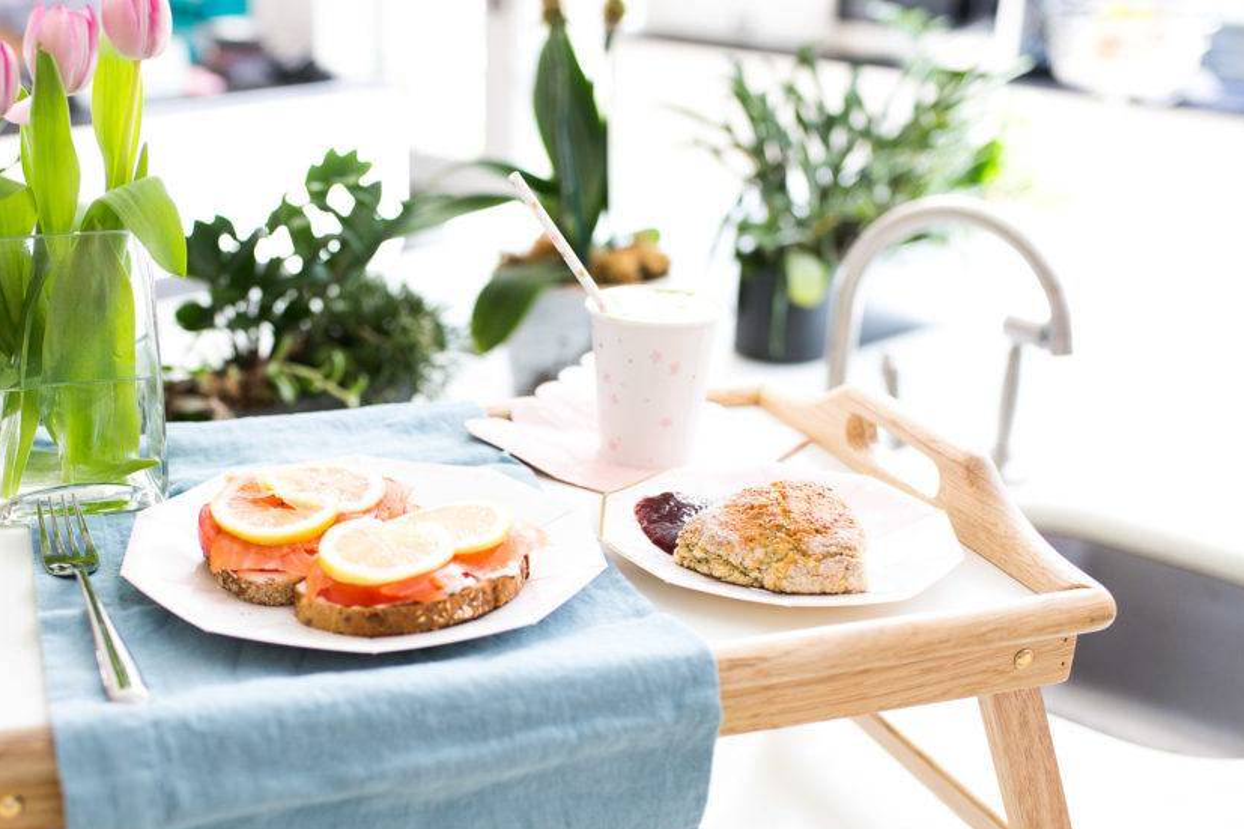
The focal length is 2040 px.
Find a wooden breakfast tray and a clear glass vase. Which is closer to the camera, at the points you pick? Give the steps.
Wooden breakfast tray: pixel (746, 644), depth ~ 85.9 cm
Clear glass vase: pixel (56, 369), depth ~ 94.8 cm
Depths: 85.9 < 94.8
Closer: wooden breakfast tray
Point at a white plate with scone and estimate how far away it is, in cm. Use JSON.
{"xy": [787, 537], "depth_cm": 91.8}
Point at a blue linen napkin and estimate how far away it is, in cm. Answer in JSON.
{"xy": [366, 796], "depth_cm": 81.0}
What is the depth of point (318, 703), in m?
0.798
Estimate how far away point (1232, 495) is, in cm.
139.6
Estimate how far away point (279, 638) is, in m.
0.856
